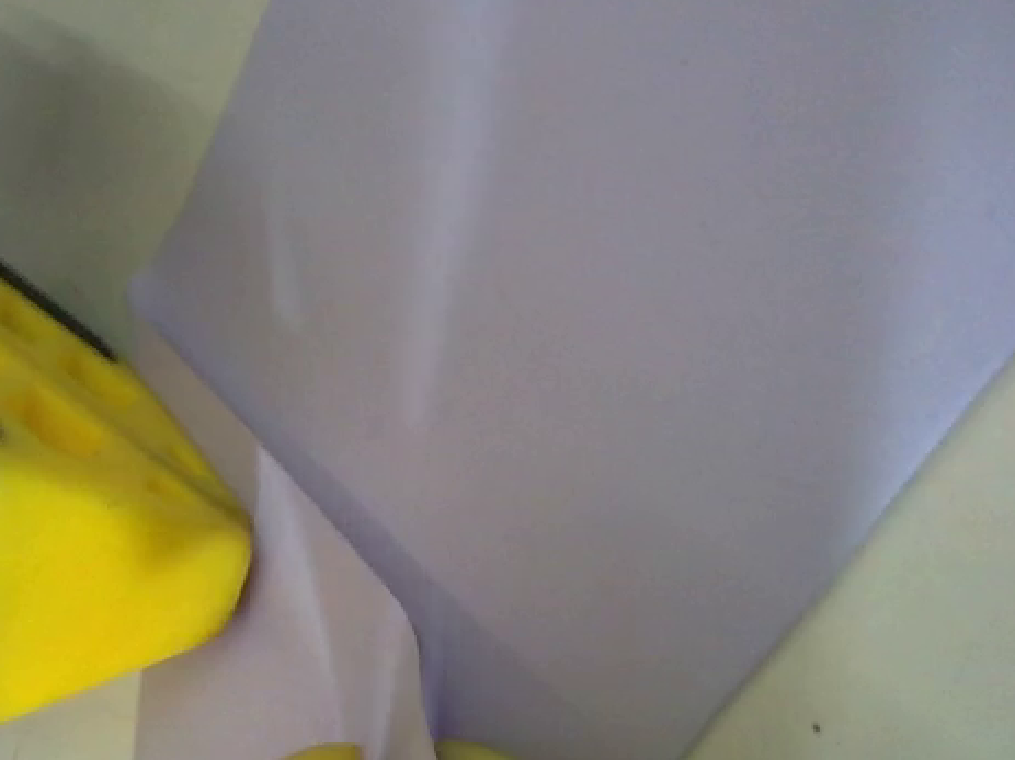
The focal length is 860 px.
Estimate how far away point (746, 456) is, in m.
0.082
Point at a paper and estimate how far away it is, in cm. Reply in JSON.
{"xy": [610, 327], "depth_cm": 9.0}
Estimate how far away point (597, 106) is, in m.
0.093
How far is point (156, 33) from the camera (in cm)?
13.3
